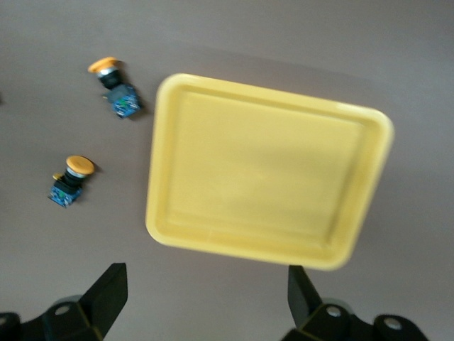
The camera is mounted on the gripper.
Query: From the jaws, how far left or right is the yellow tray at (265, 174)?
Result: right: 71mm
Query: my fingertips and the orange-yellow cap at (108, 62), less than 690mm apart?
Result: yes
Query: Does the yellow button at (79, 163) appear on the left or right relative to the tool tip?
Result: left
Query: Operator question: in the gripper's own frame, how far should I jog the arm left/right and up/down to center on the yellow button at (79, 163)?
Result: left: 209mm; up: 43mm
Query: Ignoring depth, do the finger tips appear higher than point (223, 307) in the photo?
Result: yes
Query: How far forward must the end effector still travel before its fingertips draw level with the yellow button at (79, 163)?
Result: 253mm
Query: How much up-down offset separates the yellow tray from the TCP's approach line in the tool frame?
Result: up: 24mm
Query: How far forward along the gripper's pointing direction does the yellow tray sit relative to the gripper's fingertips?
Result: 274mm
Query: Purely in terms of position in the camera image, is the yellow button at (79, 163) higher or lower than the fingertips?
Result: higher
